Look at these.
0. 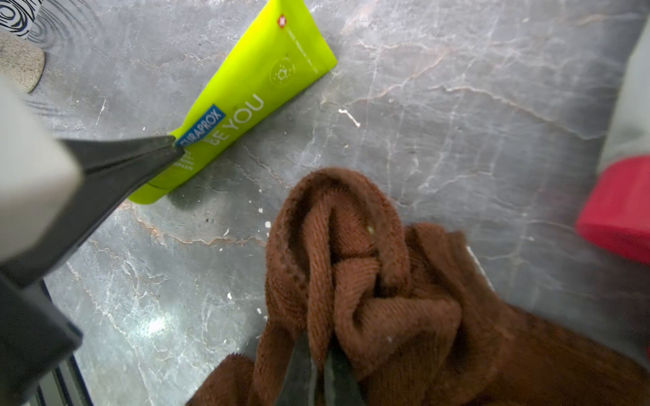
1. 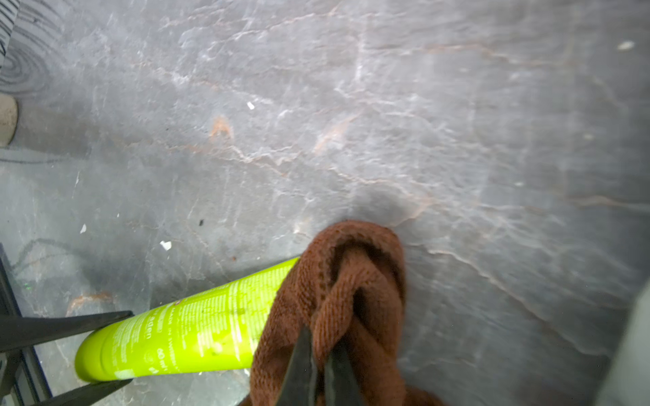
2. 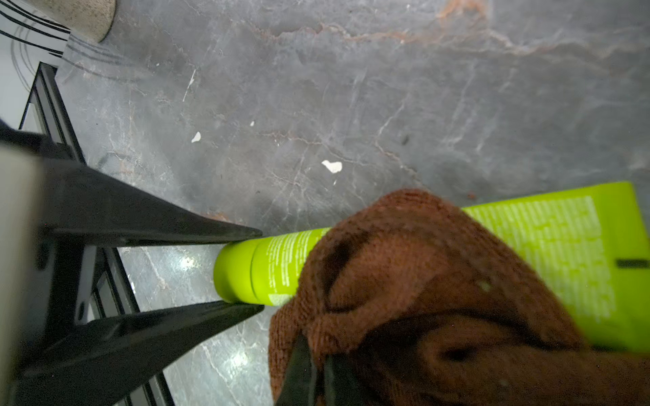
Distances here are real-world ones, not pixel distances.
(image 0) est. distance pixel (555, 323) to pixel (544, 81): 3.3 inches
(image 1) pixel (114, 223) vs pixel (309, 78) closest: Pixel (309, 78)
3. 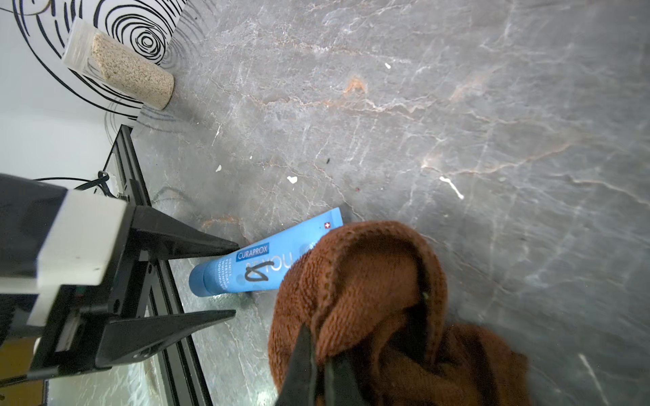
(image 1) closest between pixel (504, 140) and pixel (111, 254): Pixel (504, 140)
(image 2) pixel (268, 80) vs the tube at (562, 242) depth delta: 3.0 inches
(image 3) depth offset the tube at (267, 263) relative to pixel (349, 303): 3.4 inches
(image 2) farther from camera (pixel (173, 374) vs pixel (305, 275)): Pixel (173, 374)
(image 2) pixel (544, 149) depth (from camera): 3.1 inches
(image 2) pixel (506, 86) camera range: 3.4 inches
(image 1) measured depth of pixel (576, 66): 3.0 inches
